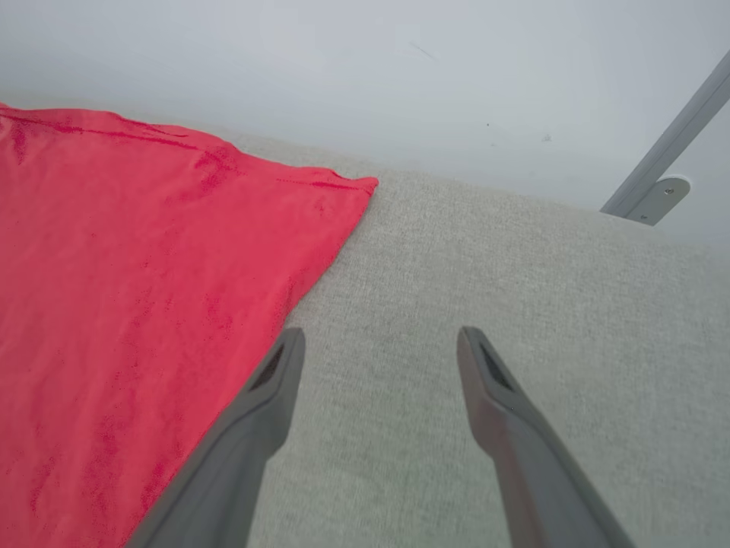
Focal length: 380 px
[request] From the camera's point of view, which is nearer: pixel (337, 46) or pixel (547, 377)?
a: pixel (337, 46)
b: pixel (547, 377)
[reply] b
[request] Find the depth of pixel (467, 62).
a: 736 mm
b: 160 mm
c: 343 mm
[reply] c
[request] Could you check if pixel (416, 240) is closer to the camera than 200 mm?
a: Yes
b: No
[reply] b
[request] Am I right that pixel (230, 474) is closer to the camera than pixel (58, 285), or not?
a: Yes
b: No
[reply] a
[request] Tell me the distance from the camera to pixel (661, 487).
a: 213 mm
b: 98 mm
[reply] a
